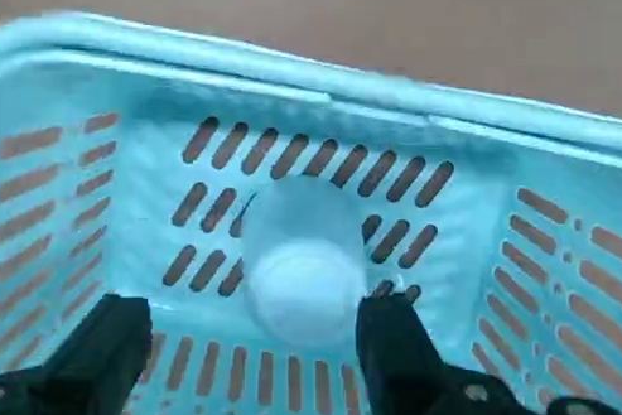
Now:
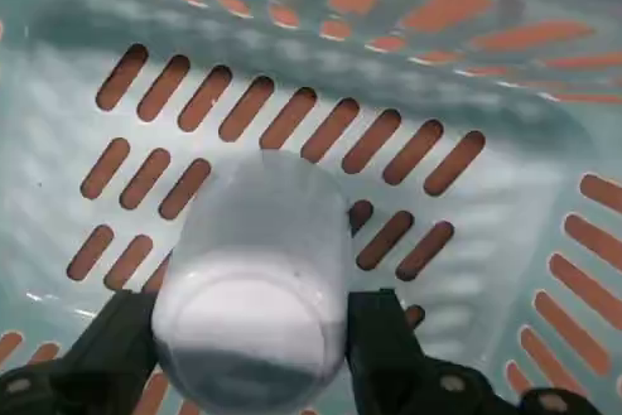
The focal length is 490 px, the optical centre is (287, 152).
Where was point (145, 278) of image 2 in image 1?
[221, 279]
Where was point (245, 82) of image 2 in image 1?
[288, 138]
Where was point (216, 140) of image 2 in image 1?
[269, 179]
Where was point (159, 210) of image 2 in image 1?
[229, 231]
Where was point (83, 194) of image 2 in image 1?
[174, 224]
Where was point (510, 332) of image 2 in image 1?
[480, 296]
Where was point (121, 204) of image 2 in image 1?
[201, 229]
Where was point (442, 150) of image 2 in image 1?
[425, 176]
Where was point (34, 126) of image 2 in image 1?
[138, 178]
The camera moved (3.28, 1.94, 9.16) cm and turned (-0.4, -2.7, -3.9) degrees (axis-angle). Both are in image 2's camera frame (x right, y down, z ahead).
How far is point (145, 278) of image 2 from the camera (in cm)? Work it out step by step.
In image 1: (221, 279)
Lens distortion: small
Corrected for the turn = (221, 279) rotated by (0.4, 2.7, 3.9) degrees = (236, 271)
Shift in x = 236 - 145 = 91 px
Pixels from centre = 236 - 287 = -51 px
Depth = (focal length · move right - pixels from centre · move ahead) / shift = (490 · 3.28 - (-51) · 9.16) / 91 = (1607.2 - (-467.16)) / 91 = 2074.36 / 91 = 22.8 cm
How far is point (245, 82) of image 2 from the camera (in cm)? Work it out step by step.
In image 1: (288, 138)
Lens distortion: small
Corrected for the turn = (288, 138) rotated by (0.4, 2.7, 3.9) degrees = (312, 135)
Shift in x = 312 - 245 = 67 px
Pixels from centre = 312 - 287 = 25 px
Depth = (focal length · move right - pixels from centre · move ahead) / shift = (490 · 3.28 - 25 · 9.16) / 67 = (1607.2 - 229) / 67 = 1378.2 / 67 = 20.6 cm
